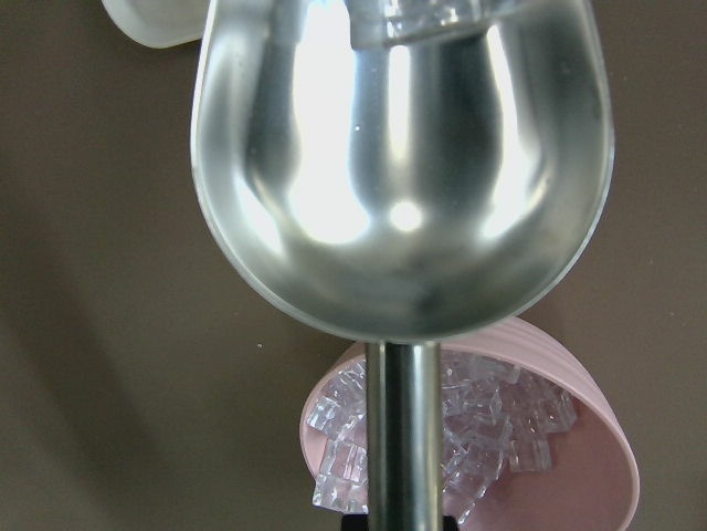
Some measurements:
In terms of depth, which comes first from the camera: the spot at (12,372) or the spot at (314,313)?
the spot at (314,313)
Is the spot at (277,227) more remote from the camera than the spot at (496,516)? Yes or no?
no
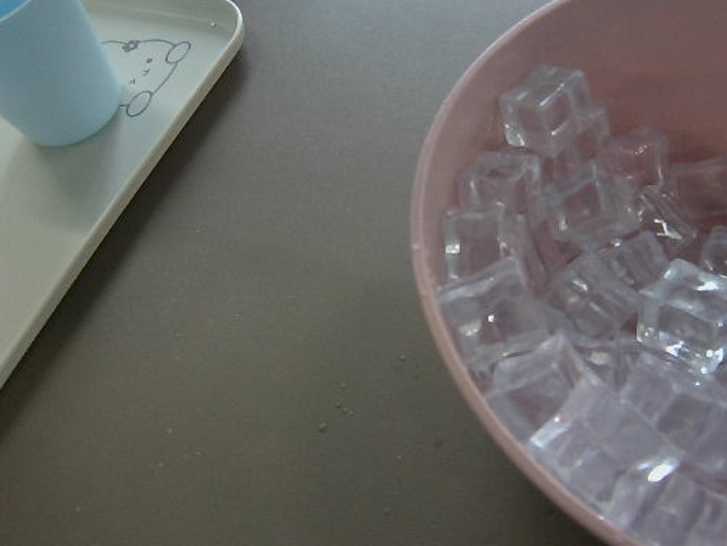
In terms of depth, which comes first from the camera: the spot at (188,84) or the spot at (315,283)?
the spot at (315,283)
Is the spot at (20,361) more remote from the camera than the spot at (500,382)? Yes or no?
yes
